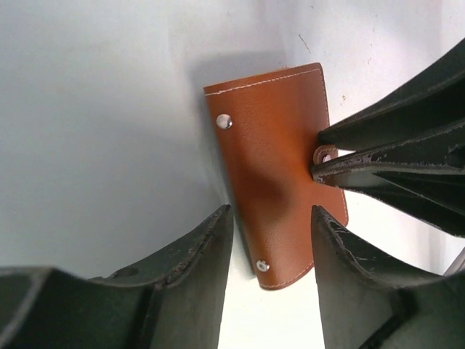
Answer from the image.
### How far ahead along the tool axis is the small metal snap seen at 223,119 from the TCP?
2.4 centimeters.

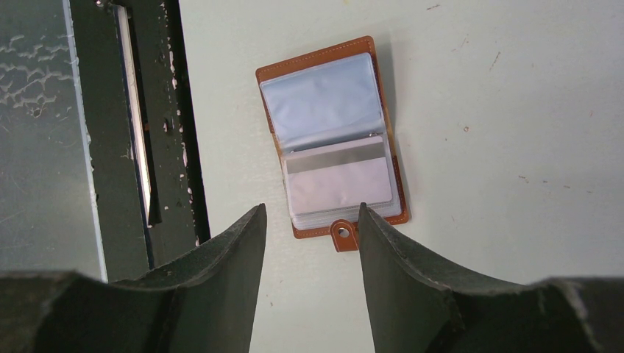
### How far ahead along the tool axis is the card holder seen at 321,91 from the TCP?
13.6 centimeters.

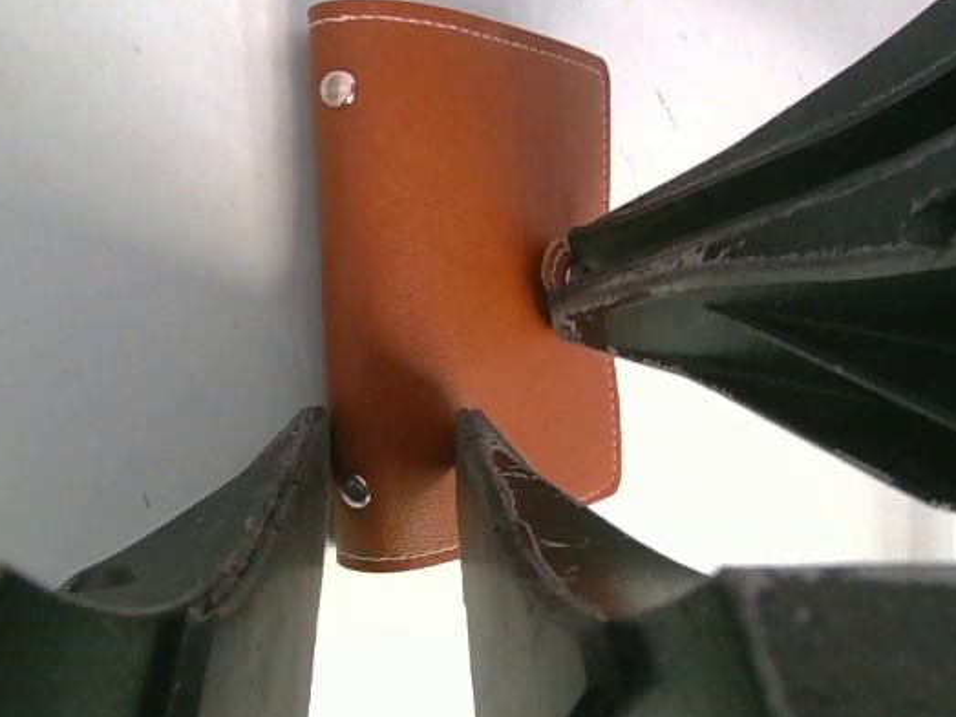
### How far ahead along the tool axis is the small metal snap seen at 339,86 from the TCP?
4.1 centimeters.

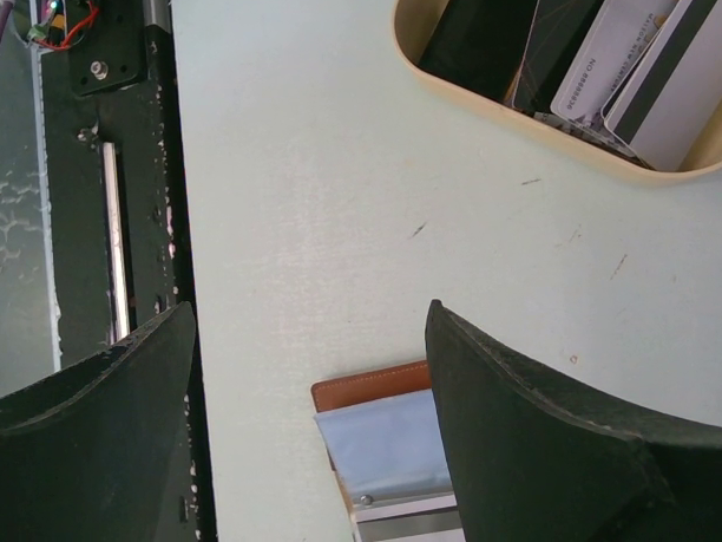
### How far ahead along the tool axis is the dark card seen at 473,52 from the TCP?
19.7 centimeters.

